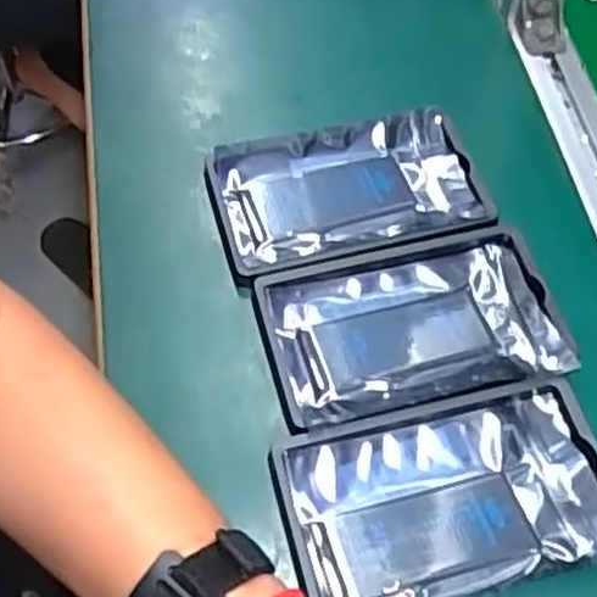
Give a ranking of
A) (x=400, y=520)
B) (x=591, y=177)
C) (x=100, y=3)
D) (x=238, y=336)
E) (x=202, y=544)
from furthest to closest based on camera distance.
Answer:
(x=100, y=3)
(x=591, y=177)
(x=238, y=336)
(x=400, y=520)
(x=202, y=544)

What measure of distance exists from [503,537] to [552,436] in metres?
0.063

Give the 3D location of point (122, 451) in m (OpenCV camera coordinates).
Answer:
(-0.075, 0.065, 0.366)

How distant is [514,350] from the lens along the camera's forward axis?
459 millimetres

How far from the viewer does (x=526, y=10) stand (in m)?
0.587

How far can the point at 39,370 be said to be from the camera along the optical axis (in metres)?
0.368

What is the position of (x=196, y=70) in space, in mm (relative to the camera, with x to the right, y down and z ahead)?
(-68, -152, 566)

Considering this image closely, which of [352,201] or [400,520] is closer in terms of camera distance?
[400,520]

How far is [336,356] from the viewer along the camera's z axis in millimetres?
458

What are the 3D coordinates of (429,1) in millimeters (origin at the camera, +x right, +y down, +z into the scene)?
(97, -219, 626)

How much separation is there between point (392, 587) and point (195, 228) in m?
0.229

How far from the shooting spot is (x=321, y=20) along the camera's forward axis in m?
0.612

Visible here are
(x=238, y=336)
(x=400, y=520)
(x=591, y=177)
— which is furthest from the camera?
(x=591, y=177)

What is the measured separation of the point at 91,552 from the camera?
35.6 centimetres

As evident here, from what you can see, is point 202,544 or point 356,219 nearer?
point 202,544

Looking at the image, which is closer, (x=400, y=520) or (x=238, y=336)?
(x=400, y=520)

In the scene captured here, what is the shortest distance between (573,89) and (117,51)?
310 millimetres

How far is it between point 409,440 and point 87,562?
169 mm

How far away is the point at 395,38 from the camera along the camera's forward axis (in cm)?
60.6

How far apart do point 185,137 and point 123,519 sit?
0.881 ft

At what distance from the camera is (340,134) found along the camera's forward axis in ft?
1.725

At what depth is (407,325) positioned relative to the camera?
0.469 m

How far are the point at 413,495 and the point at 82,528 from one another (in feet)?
0.525
